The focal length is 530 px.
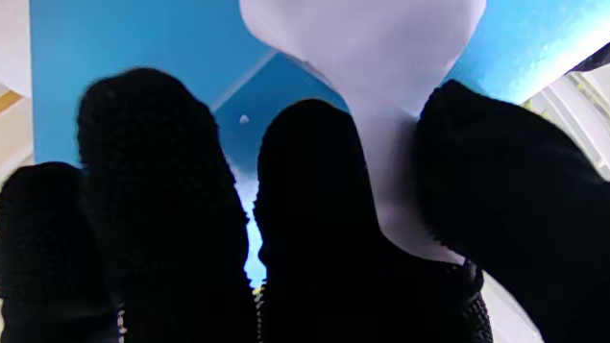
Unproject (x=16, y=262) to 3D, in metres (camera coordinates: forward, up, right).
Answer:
(0.104, -0.019, -0.059)

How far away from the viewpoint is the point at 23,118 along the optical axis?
417 millimetres

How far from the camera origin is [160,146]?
82 millimetres

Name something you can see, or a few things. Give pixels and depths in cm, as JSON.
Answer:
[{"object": "thin white label", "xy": [363, 29], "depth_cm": 10.7}]

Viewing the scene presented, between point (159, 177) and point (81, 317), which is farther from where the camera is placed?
point (81, 317)

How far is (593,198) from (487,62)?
0.061 metres

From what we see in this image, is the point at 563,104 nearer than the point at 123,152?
No

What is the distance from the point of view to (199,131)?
3.39 inches

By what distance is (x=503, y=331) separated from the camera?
569 mm

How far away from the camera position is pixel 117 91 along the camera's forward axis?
0.272ft

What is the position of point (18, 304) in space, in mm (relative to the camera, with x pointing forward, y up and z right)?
(105, -27, -59)

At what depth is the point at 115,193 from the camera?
0.080 meters

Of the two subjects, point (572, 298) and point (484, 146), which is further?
point (484, 146)

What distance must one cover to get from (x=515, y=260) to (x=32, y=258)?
9.0cm

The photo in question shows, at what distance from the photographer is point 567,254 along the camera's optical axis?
0.216 feet

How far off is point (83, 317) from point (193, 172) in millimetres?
47

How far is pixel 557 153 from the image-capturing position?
0.080 meters

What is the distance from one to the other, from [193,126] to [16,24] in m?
0.429
